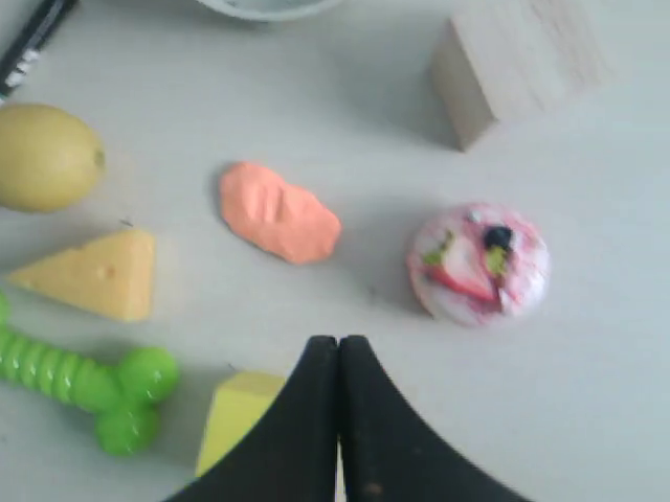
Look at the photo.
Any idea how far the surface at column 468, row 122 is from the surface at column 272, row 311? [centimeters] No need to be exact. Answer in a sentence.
The 3D distance between the surface at column 468, row 122 and the surface at column 272, row 311 comes to 15 cm.
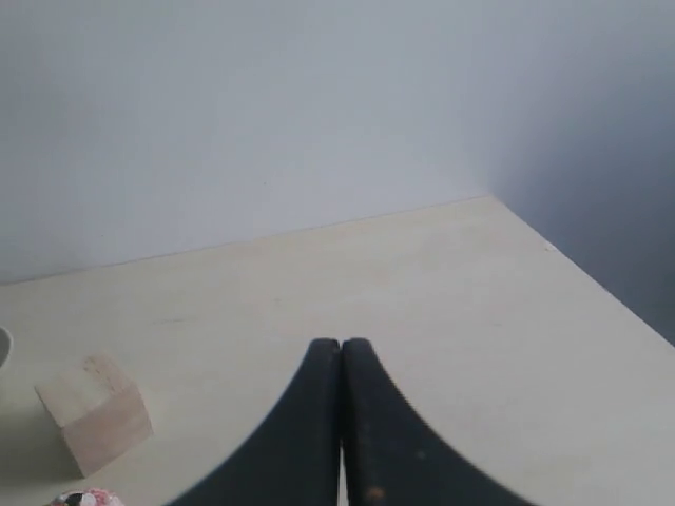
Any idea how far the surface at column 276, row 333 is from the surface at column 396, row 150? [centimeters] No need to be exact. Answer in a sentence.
The 3D distance between the surface at column 276, row 333 and the surface at column 396, row 150 comes to 30 cm.
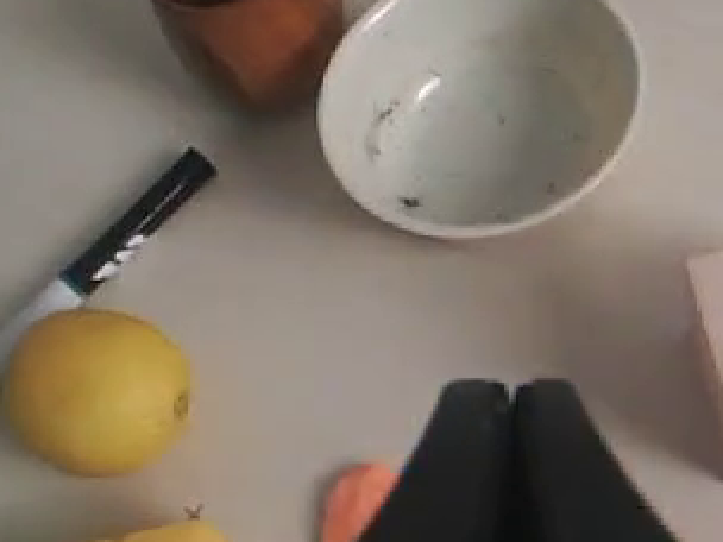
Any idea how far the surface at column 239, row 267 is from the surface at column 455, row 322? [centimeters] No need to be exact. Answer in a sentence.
The 3D distance between the surface at column 239, row 267 and the surface at column 455, row 322 comes to 10 cm.
